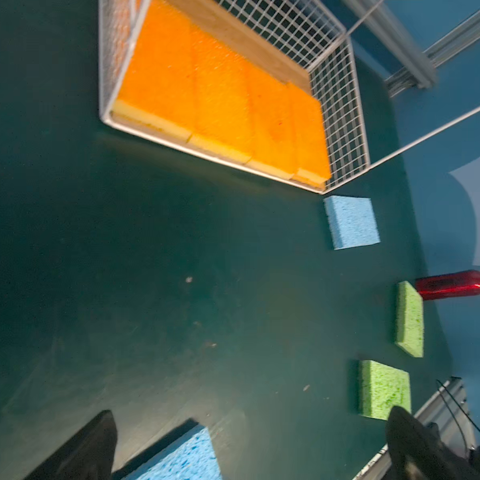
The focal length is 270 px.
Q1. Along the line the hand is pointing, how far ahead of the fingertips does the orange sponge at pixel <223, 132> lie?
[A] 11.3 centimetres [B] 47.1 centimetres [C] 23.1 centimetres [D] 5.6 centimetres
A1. C

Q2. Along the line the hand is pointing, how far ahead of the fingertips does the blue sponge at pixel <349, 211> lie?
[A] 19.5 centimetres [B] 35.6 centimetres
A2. B

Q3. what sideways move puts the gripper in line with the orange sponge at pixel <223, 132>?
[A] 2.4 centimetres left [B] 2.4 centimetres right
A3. A

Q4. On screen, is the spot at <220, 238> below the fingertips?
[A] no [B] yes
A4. A

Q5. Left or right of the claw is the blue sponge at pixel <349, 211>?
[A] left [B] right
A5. B

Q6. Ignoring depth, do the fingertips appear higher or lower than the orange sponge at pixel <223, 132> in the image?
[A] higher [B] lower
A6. B

